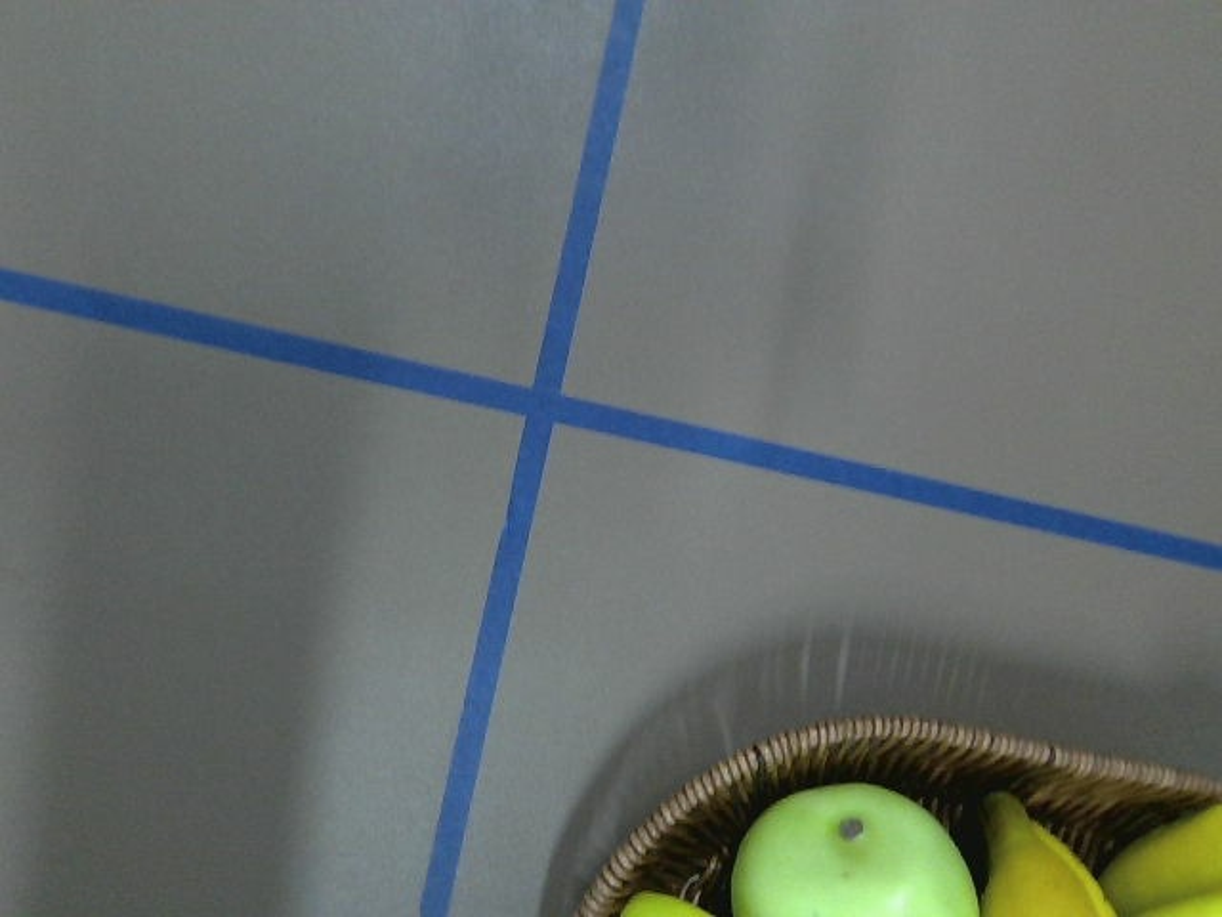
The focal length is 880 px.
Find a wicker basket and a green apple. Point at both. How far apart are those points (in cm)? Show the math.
Wicker basket: pixel (1096, 801), depth: about 31.6 cm
Green apple: pixel (842, 849), depth: about 26.9 cm
Offset across the image: about 10.4 cm
Depth offset = 31.6 - 26.9 = 4.7 cm
Total distance = sqrt(offset across the image^2 + depth offset^2) = sqrt(10.4^2 + 4.7^2) = 11.4 cm
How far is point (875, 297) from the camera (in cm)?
32.5
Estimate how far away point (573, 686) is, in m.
0.315
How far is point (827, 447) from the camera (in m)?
0.325
